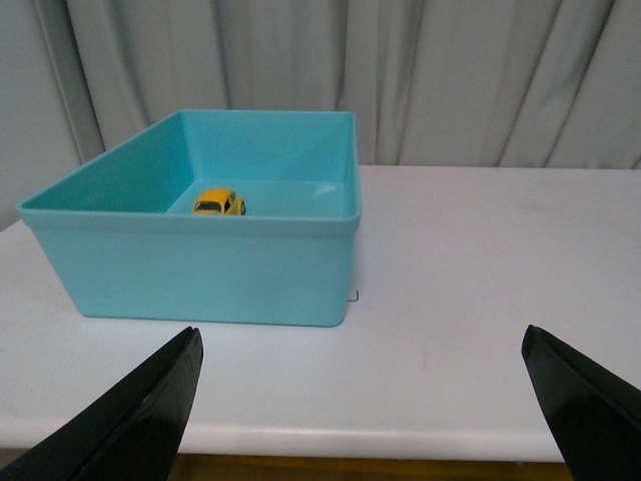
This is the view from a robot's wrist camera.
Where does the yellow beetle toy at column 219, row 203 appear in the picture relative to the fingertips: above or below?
above

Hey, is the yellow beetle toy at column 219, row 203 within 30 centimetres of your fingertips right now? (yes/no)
no

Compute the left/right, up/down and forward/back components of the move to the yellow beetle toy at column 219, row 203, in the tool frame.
left by 12.4 centimetres, down by 11.9 centimetres and forward by 34.7 centimetres

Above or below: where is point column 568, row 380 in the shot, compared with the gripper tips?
below

